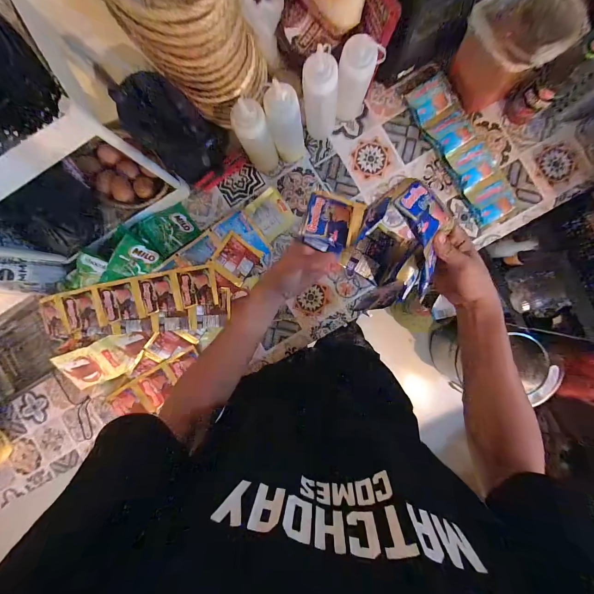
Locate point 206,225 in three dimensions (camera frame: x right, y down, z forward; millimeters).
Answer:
(-201, -158, 631)

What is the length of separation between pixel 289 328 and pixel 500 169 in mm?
539

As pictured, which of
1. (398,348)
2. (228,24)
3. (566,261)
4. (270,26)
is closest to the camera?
(228,24)

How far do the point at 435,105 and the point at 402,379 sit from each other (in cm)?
134.7

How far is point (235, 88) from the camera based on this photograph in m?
0.446

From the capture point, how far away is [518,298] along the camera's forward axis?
0.841 meters

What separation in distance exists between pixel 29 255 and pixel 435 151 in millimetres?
834

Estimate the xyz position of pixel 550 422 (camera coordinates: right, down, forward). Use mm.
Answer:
(1232, 611, 1384)

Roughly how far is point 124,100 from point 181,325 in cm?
39.8

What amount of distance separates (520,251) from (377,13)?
727mm

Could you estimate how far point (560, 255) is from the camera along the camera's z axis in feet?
2.376

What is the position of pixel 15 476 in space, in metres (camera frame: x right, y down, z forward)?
(-0.779, 0.497, 0.785)

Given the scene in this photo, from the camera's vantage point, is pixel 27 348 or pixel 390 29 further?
pixel 27 348

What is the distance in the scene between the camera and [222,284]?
1.986 ft

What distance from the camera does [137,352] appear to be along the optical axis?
0.620 m

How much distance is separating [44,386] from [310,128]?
95.2cm

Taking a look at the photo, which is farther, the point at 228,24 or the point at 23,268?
the point at 23,268

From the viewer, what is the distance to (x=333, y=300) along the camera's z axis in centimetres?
61.5

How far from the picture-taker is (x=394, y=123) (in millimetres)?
585

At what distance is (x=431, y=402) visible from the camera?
145.7cm

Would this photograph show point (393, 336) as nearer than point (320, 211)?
No

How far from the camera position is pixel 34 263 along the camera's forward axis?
56.2cm

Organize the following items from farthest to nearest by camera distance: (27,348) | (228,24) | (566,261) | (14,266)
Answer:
(27,348) → (566,261) → (14,266) → (228,24)
